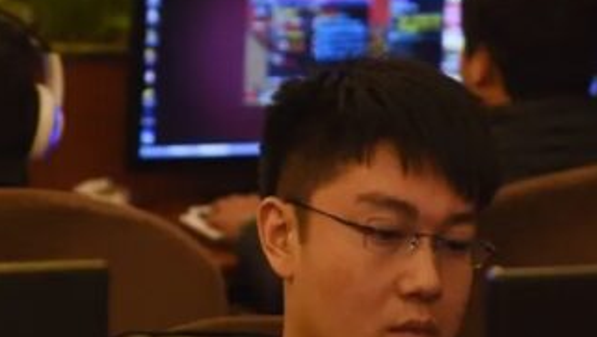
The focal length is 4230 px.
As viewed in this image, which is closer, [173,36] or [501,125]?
[501,125]

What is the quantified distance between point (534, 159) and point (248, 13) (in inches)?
65.8

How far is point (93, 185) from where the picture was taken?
7948 mm

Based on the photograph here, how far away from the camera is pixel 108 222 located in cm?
507

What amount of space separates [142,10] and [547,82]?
1227 mm

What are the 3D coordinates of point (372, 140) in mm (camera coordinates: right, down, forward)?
(57, -22, 3265)

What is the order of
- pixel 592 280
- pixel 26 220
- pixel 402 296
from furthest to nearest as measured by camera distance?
pixel 26 220 > pixel 402 296 > pixel 592 280

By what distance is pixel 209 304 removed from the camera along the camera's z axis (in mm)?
5164

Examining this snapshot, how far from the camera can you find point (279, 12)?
785 cm

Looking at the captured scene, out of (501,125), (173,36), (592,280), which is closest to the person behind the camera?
(592,280)

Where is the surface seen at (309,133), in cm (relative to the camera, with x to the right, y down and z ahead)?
(1, -3, 334)

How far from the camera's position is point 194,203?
8.13m

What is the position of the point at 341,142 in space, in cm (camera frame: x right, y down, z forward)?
(3, -2, 328)

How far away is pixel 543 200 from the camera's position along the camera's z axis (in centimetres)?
542

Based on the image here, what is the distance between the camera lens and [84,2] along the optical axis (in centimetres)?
806

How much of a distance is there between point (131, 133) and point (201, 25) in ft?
0.79

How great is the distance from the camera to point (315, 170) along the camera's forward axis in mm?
3291

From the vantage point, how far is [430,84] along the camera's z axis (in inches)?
131

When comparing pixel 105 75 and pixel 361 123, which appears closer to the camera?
pixel 361 123

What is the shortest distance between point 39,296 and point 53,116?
376cm

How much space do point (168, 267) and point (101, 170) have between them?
2.96 meters

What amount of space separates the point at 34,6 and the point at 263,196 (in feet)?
15.2

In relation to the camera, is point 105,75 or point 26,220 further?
point 105,75
